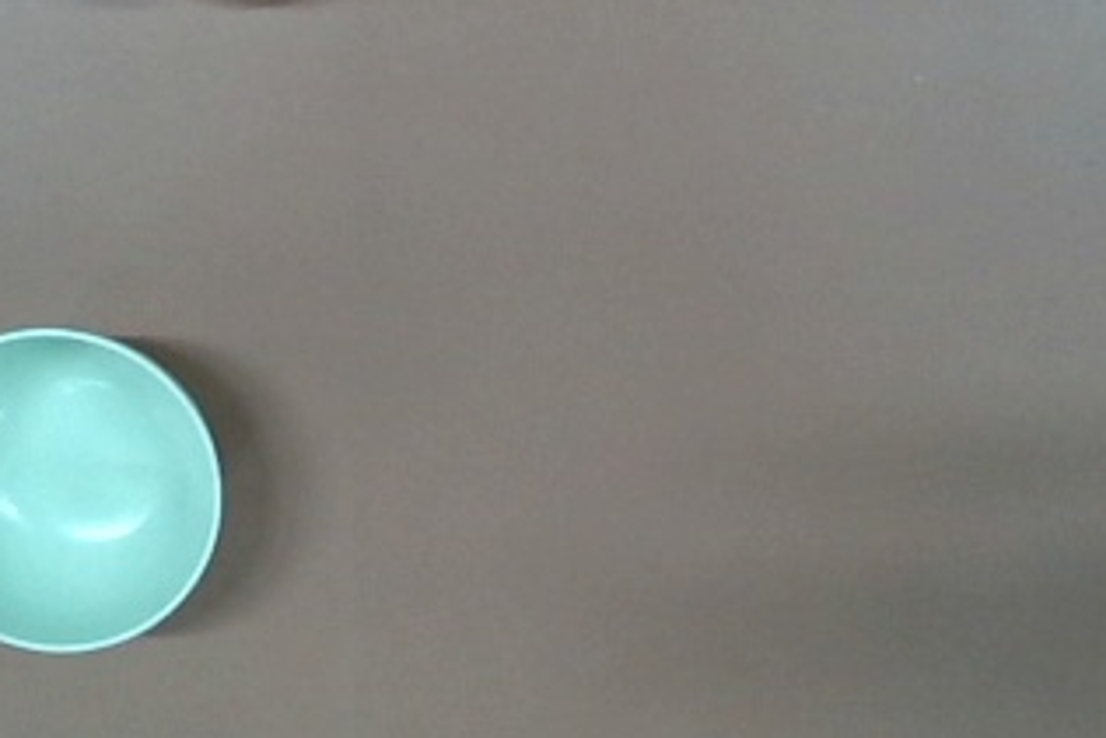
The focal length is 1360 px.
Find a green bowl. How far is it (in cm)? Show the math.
Pixel: (57, 487)
Edges: (54, 330), (54, 652)
Apparent span = 652 - 330 = 322 px
True span: about 13.6 cm
Distance from the camera = focal length * true span / apparent span = 1360 * 13.6 / 322 = 57.4 cm
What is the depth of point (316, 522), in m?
0.605
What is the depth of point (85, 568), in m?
0.597
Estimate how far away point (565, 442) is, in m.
0.600
